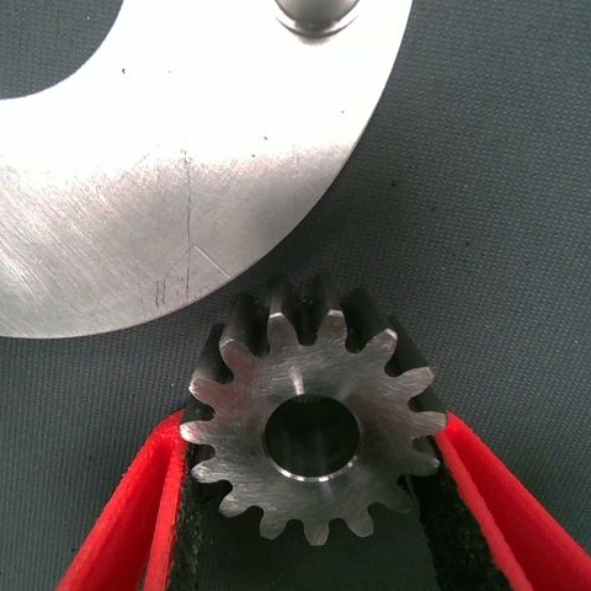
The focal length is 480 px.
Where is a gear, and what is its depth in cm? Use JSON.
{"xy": [314, 430], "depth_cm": 8.2}
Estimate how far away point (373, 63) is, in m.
0.08
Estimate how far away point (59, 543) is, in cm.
11.5
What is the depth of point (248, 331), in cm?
7.6
